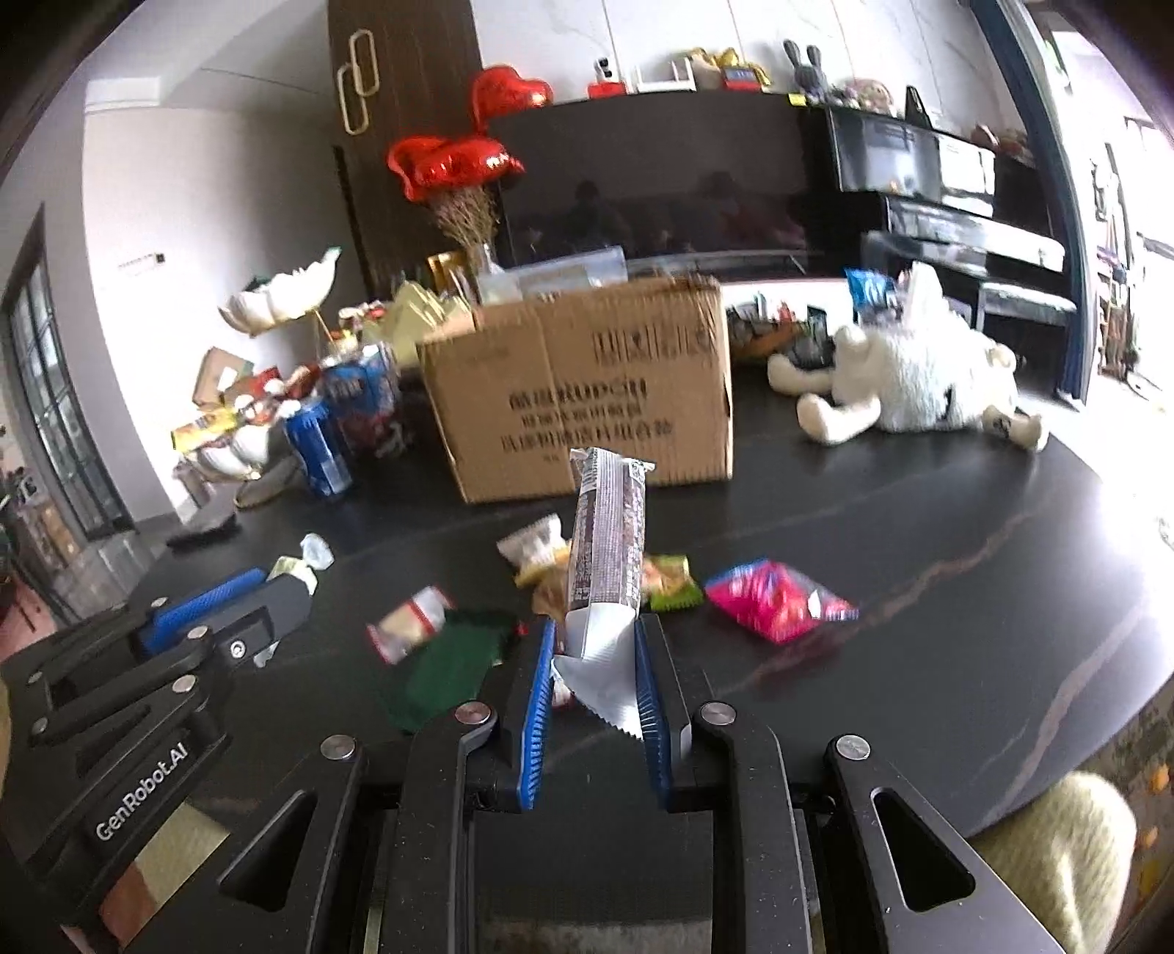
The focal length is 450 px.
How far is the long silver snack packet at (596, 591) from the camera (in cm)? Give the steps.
Physical span ≈ 2.1 cm
Edges: (567, 590), (641, 594)
Span in pixels = √((641 − 567)² + (594 − 590)²) = 74 px
Distance from the camera = focal length × physical span / span in pixels = 450 × 2.1 / 74 = 12.8 cm
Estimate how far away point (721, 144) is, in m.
1.241
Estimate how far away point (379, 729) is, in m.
0.220
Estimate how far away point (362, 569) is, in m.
0.347
